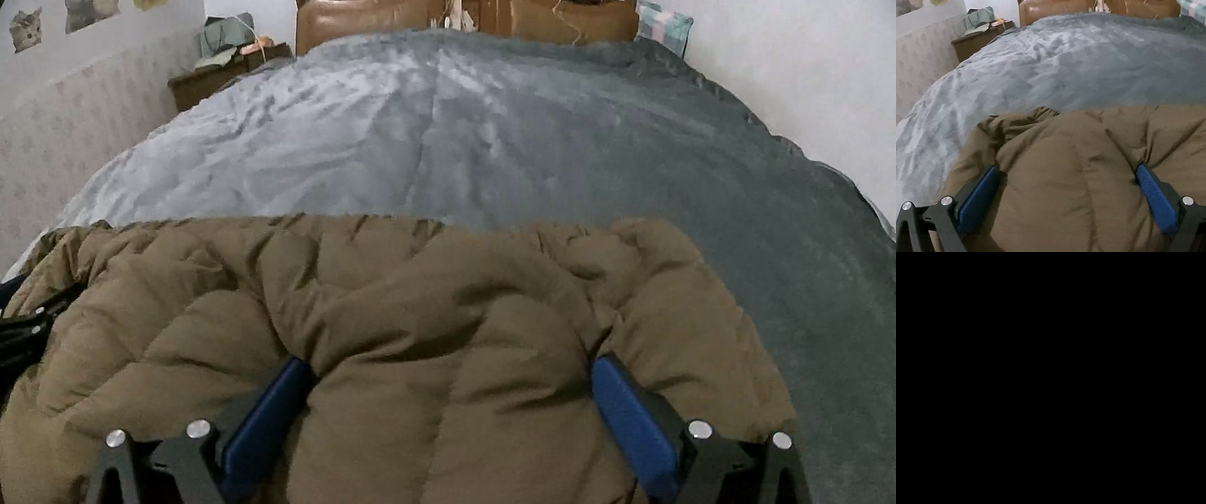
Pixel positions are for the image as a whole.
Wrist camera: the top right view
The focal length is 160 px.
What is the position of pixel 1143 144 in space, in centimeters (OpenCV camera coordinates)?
(7.9, 1.7, 12.5)

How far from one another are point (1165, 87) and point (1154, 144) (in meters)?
0.255

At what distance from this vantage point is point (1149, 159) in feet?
0.378

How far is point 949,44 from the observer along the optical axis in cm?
137.0

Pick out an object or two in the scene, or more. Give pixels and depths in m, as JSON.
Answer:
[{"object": "puffy brown coat", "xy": [1092, 163], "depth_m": 0.112}]

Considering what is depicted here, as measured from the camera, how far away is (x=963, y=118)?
28.5cm

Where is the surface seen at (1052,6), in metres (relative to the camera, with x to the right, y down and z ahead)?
(-0.014, -1.218, 1.367)

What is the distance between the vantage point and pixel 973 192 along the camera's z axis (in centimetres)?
8.4

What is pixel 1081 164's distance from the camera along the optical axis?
4.44 inches

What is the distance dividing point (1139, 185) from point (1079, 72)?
12.88 inches

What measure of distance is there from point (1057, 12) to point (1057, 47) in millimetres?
1148

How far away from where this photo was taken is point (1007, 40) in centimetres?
91.2

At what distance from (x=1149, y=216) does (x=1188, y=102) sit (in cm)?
28.9

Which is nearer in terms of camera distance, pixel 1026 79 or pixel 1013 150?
pixel 1013 150

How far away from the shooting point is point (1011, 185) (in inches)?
4.38

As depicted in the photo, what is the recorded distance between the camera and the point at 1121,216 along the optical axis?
0.079 m

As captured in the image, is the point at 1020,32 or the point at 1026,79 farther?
the point at 1020,32

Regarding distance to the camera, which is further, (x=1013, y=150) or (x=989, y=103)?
(x=989, y=103)
